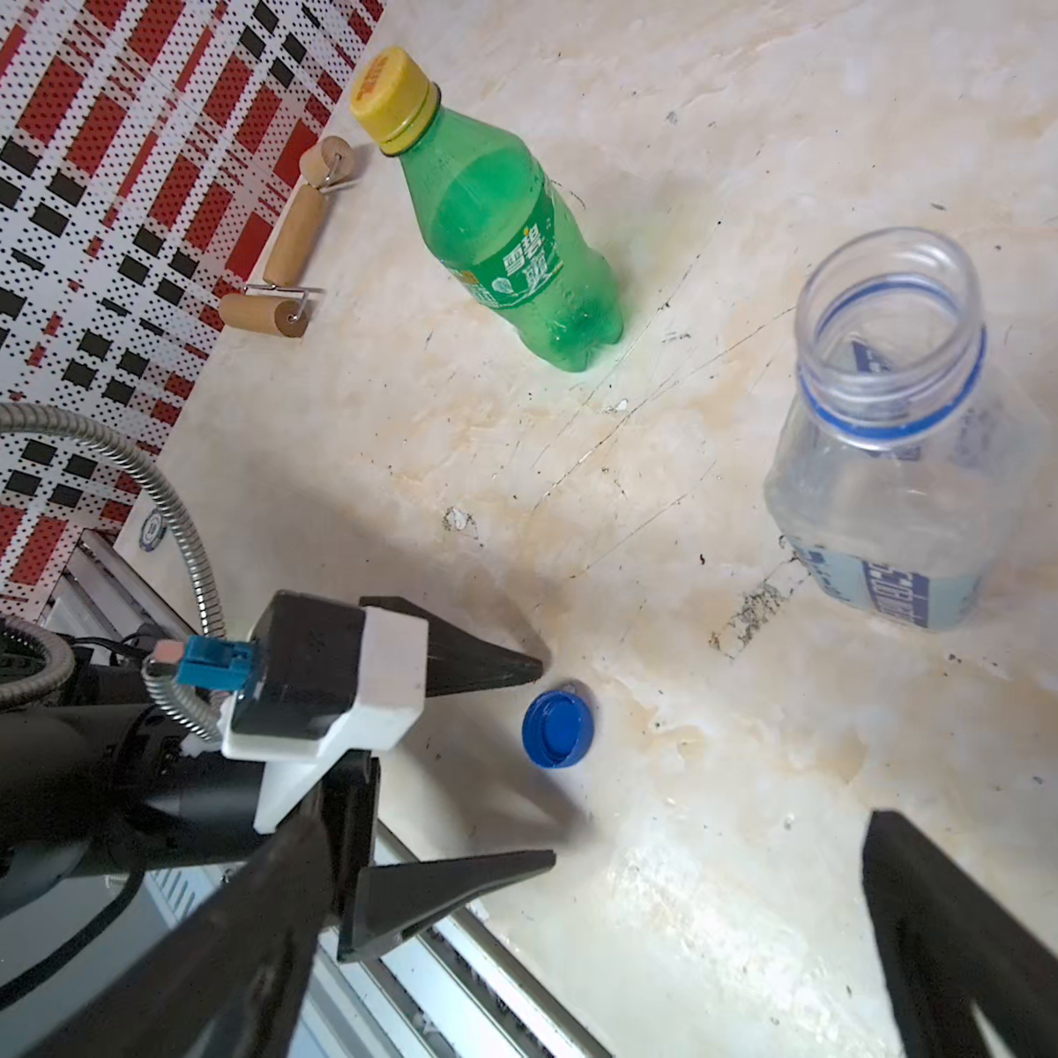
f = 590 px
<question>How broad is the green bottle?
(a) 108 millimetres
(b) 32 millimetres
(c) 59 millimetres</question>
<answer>(c)</answer>
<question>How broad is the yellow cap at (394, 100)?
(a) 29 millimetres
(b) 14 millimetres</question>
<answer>(a)</answer>
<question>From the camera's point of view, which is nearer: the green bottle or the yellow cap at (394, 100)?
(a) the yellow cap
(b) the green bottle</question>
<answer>(a)</answer>
